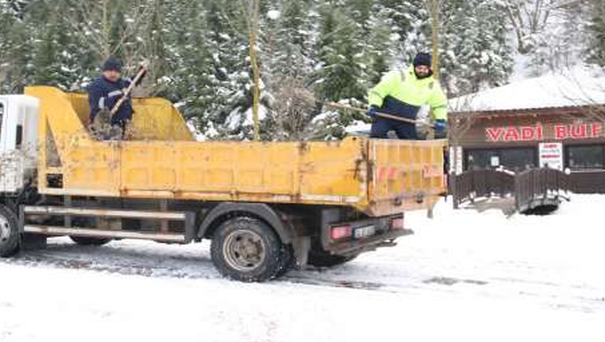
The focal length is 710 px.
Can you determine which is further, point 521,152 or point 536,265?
point 521,152

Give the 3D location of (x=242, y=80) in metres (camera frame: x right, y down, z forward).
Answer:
(-2.81, -4.21, 33.24)

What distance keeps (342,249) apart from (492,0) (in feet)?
156

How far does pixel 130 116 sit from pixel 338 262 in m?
3.20

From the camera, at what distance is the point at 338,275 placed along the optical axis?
8.26 metres

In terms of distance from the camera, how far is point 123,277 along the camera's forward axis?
7740 mm

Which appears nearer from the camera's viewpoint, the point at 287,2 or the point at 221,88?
the point at 287,2

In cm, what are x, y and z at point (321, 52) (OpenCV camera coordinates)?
(85, -540, 3257)

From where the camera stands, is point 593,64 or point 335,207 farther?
point 593,64

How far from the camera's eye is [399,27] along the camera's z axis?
149 ft

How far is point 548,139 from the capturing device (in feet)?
84.8

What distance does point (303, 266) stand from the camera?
8195 millimetres

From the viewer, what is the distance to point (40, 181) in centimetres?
865

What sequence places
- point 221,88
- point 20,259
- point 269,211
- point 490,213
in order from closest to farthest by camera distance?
point 269,211 < point 20,259 < point 490,213 < point 221,88

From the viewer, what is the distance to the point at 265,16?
36240mm

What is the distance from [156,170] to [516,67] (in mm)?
45177

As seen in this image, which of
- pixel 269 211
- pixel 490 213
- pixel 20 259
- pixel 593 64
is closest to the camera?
pixel 269 211

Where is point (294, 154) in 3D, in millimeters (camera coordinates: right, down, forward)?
(-82, -170, 7256)

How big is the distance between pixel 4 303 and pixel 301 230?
301 centimetres

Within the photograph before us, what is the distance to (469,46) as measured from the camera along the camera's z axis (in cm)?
4216

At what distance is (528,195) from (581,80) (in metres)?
10.6

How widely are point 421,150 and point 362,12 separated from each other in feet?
126

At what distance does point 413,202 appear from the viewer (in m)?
8.00
